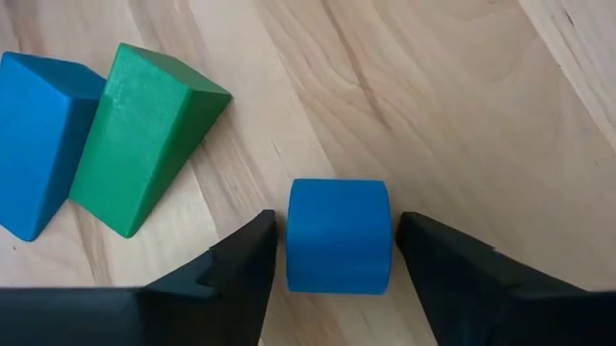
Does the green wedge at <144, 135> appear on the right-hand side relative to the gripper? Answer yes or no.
No
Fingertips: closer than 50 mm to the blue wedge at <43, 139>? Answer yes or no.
No
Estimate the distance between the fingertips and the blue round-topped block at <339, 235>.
About 2.6 cm straight-line.
